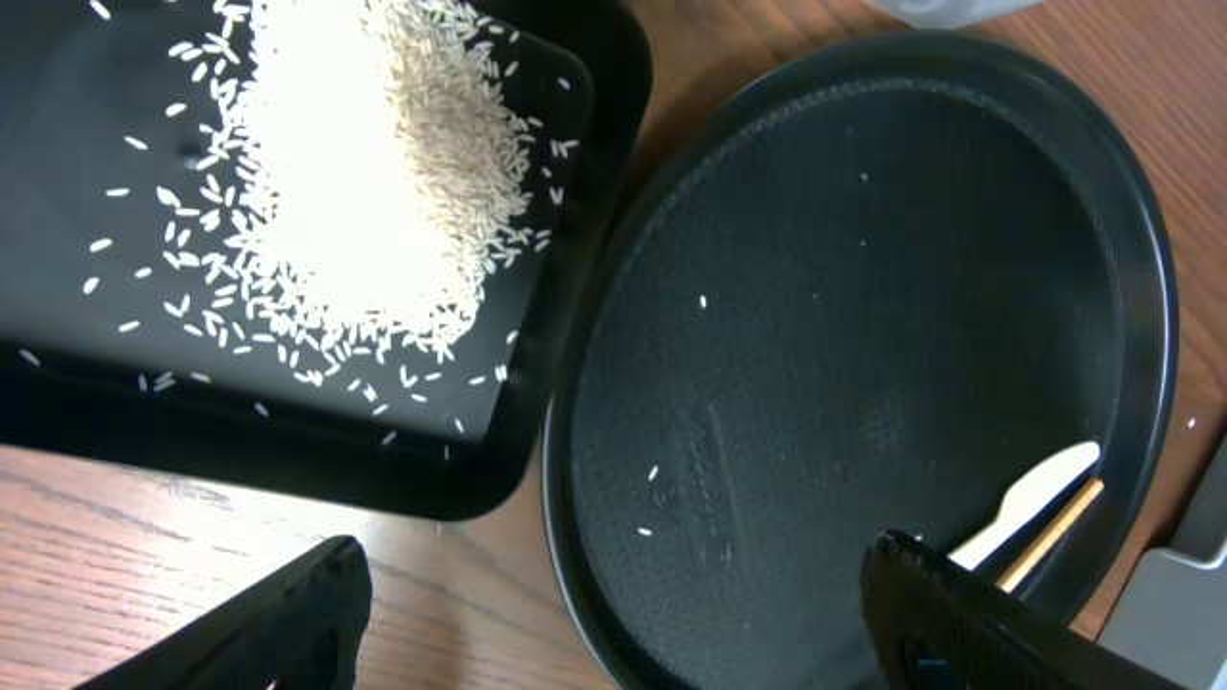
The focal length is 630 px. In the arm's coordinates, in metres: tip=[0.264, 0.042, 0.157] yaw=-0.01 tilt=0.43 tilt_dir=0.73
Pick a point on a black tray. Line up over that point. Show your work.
Black tray: at (445, 472)
Spot straight below the gripper: (486, 361)
Gap right in the picture ≈ -0.018 m
Gap up in the picture ≈ -0.043 m
Picture right, in the arm's axes = (cos(yaw), sin(yaw)) = (cos(-0.01), sin(-0.01)) = (1.000, -0.010)
Picture up, in the arm's axes = (-sin(yaw), cos(yaw)) = (0.010, 1.000)
Move = gap right × picture right + gap up × picture up = -0.018 × (1.000, -0.010) + (-0.043) × (0.010, 1.000) = (-0.018, -0.043) m
Goal = tip + move = (0.264, 0.042) + (-0.018, -0.043) = (0.246, -0.001) m
Distance to move = √((-0.018)² + (-0.043)²) = 0.047 m
Already lined up (within 0.02 m)? 0.047 ≥ 0.02, so no
